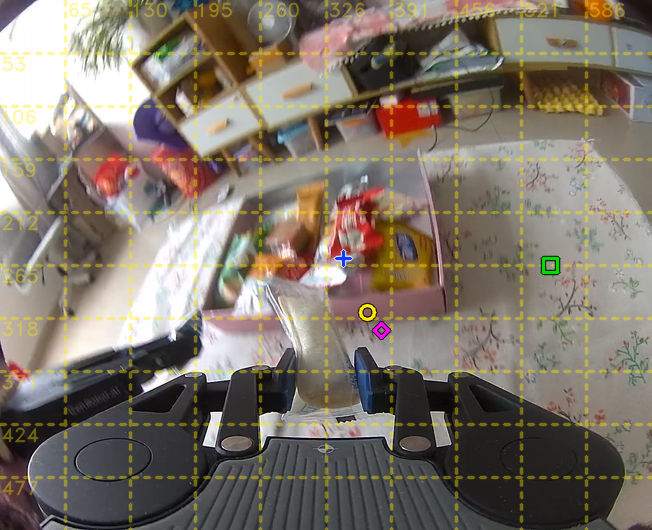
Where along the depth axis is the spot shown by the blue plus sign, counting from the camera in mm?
268 mm
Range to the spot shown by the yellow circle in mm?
259 mm
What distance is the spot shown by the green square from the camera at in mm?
225 mm
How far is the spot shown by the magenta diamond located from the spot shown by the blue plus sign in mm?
73 mm
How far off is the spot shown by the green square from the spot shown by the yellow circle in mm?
179 mm
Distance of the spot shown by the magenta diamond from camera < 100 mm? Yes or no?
No
